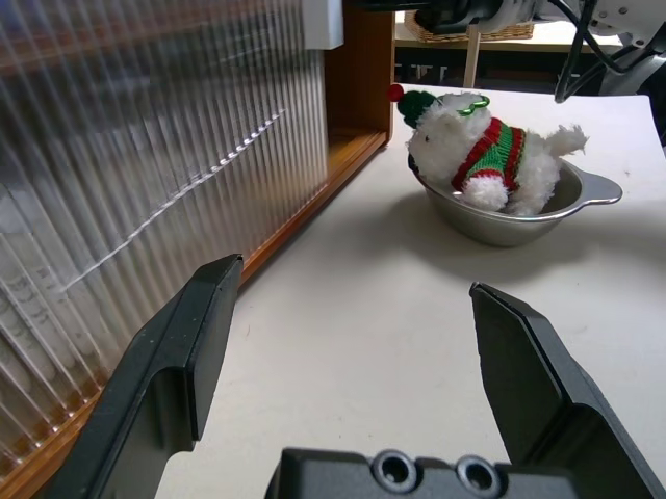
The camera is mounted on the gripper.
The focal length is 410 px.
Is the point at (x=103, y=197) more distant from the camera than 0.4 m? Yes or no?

no

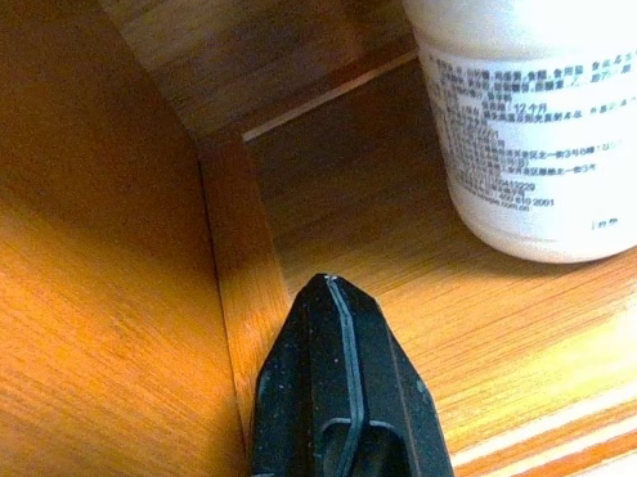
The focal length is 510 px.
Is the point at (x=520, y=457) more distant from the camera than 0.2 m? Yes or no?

no

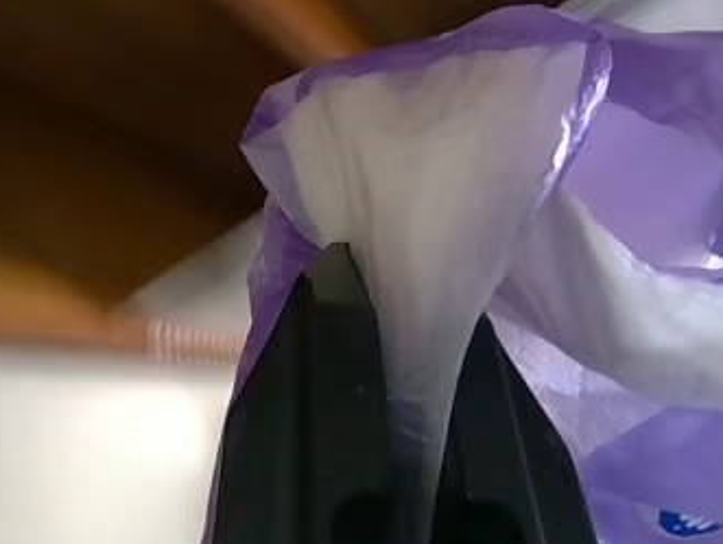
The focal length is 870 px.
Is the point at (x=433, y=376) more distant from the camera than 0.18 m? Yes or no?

no

